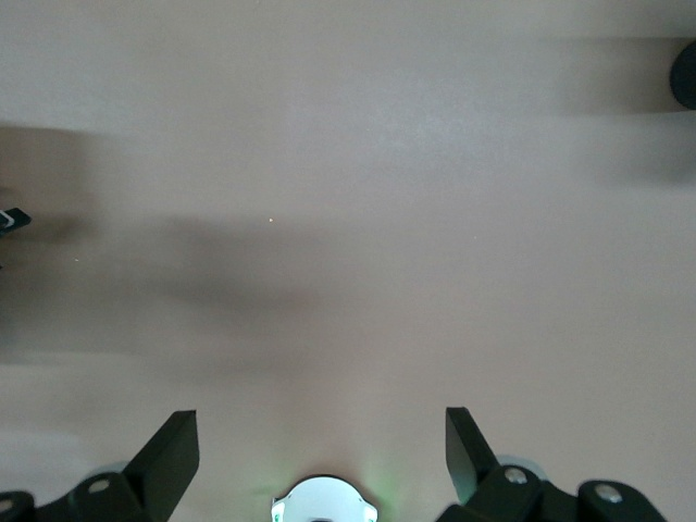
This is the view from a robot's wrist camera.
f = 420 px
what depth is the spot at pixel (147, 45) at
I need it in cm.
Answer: 58.4 centimeters
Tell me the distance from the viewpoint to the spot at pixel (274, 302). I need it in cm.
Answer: 67.0 centimeters
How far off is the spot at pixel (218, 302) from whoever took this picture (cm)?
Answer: 67.1 centimeters
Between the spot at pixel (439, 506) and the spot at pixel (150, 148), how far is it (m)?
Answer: 0.773 meters
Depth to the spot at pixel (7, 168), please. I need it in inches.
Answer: 24.7 inches
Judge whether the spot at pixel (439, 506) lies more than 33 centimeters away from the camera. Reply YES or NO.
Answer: YES
